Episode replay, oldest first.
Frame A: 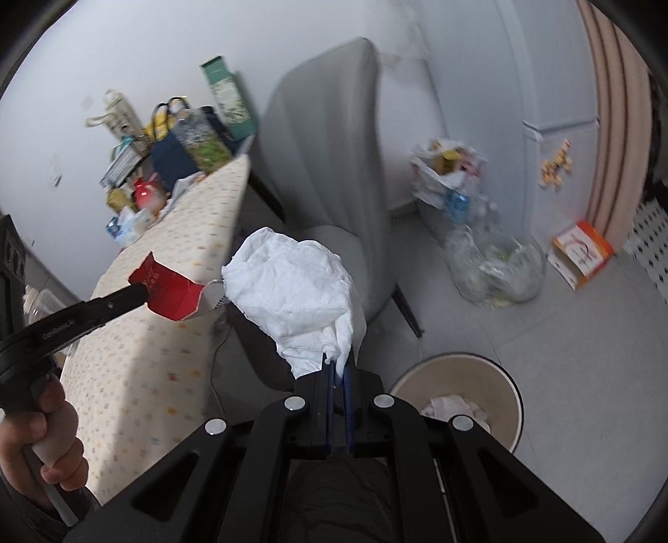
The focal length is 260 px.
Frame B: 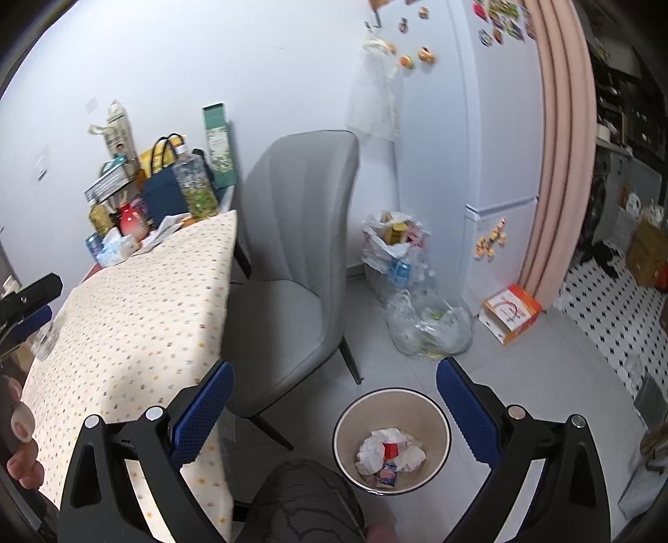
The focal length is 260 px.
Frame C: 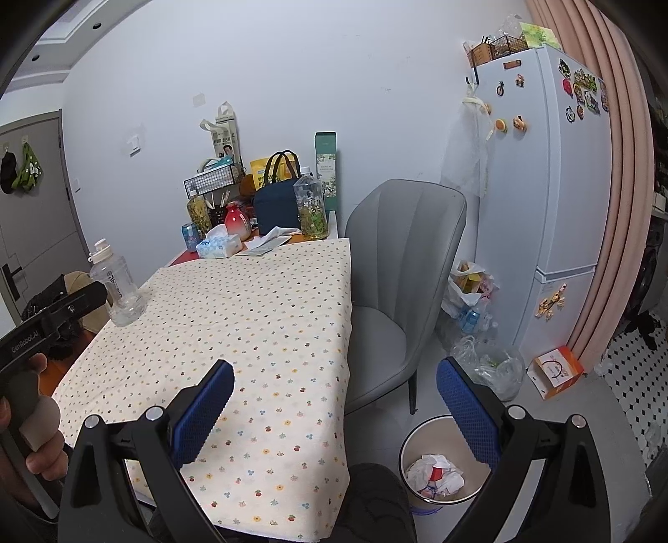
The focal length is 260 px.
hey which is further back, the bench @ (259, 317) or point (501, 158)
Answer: point (501, 158)
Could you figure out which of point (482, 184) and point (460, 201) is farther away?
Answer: point (482, 184)
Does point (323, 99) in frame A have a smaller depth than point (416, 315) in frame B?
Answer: yes
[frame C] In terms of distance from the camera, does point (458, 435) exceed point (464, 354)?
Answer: no
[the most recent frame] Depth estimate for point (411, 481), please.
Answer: 56.3 centimetres
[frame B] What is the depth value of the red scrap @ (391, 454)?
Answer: 57.1 centimetres
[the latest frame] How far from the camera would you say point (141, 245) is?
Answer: 125.7 centimetres
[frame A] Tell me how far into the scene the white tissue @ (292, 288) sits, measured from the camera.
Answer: 11.4 centimetres
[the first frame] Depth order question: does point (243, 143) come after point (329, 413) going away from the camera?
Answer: yes
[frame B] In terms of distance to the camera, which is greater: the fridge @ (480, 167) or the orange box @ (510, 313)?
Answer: the orange box
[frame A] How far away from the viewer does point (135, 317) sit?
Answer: 27.1 centimetres
